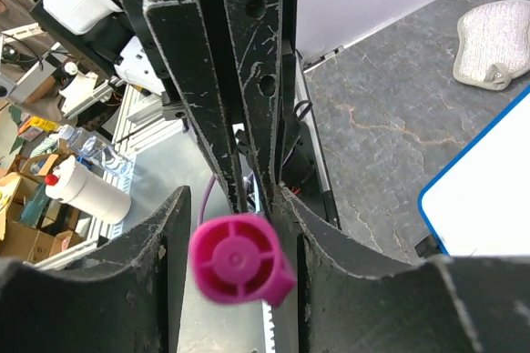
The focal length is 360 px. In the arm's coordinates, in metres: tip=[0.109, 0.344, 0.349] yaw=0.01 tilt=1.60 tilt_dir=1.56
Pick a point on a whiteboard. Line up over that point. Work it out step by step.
Whiteboard: at (473, 206)
Going straight down, the gripper lands at: (417, 349)
Gap right in the picture: about 0.103 m
Gap up in the picture: about 0.102 m
Picture right, in the arm's axes = (cos(yaw), sin(yaw)) = (cos(0.01), sin(0.01)) = (1.000, 0.010)
Picture up, in the arm's axes = (-sin(yaw), cos(yaw)) = (-0.010, 1.000)
Move = gap right * picture right + gap up * picture up = 0.103 * (1.000, 0.010) + 0.102 * (-0.010, 1.000) = (0.102, 0.103) m
Target = tip + move = (0.109, 0.344) + (0.102, 0.103) = (0.211, 0.447) m
Length of the move = sqrt(0.102^2 + 0.103^2) = 0.145 m
Lined up before the move (within 0.02 m)? 0.145 >= 0.02, so no
